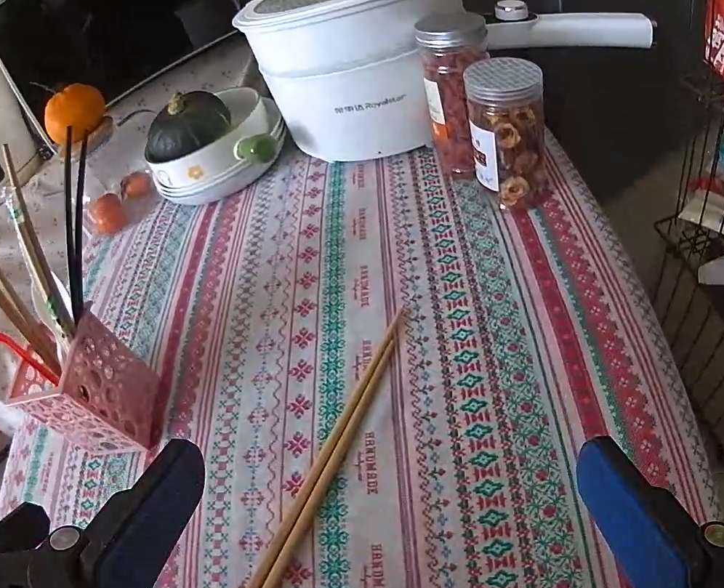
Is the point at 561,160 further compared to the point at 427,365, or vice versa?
the point at 561,160

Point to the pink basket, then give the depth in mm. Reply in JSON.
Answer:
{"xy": [98, 390], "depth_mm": 267}

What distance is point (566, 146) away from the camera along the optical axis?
576 millimetres

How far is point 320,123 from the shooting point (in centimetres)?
40.6

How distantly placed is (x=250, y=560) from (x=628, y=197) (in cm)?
81.5

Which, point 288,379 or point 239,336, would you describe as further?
point 239,336

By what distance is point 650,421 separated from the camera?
0.21m

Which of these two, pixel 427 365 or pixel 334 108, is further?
pixel 334 108

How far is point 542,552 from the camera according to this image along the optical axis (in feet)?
0.63

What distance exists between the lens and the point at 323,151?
1.444ft

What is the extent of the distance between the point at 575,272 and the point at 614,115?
0.47m

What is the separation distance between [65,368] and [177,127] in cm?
29.0

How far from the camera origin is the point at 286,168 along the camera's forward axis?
482mm

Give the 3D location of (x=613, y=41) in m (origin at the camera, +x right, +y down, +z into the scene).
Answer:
(0.254, -0.268, 0.357)

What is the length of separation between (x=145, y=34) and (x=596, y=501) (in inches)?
27.04

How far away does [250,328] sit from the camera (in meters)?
0.35

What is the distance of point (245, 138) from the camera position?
17.02 inches

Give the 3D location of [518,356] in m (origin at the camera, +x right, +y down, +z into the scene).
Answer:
(0.100, 0.040, 0.272)
